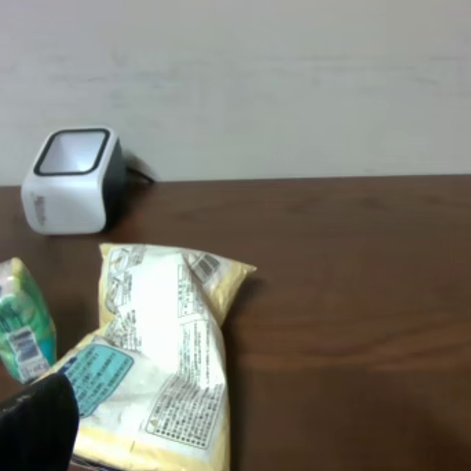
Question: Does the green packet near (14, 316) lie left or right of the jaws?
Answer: left

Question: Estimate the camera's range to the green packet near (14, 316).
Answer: about 0.285 m

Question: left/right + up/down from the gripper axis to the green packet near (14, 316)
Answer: 0.180 m to the left / 0.088 m down

